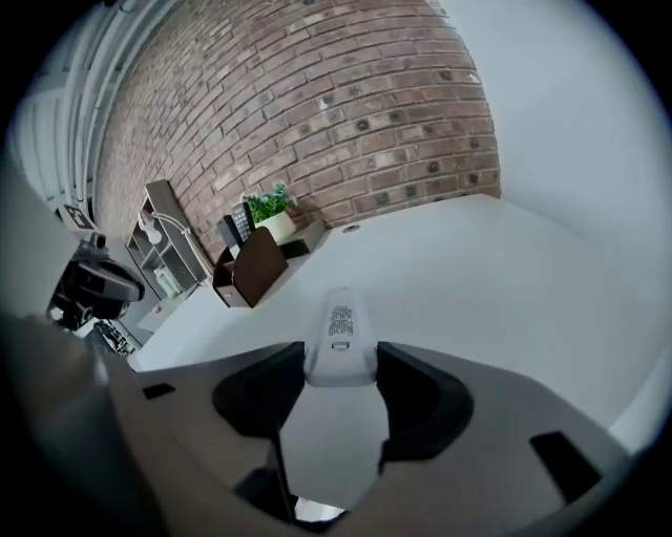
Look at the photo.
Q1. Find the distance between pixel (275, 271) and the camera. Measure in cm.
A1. 36.9

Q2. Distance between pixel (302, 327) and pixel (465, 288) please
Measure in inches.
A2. 8.6

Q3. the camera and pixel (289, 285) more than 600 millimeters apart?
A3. No.

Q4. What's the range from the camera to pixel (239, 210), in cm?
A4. 32.8

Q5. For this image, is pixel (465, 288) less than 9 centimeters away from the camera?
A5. No.

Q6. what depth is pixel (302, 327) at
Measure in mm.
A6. 209

